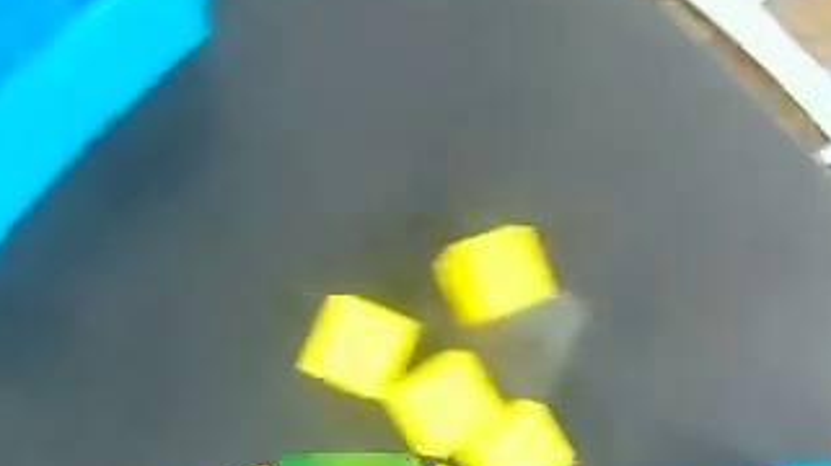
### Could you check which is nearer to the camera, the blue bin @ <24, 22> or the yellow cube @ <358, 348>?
the yellow cube

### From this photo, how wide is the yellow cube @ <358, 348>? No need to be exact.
approx. 35 millimetres

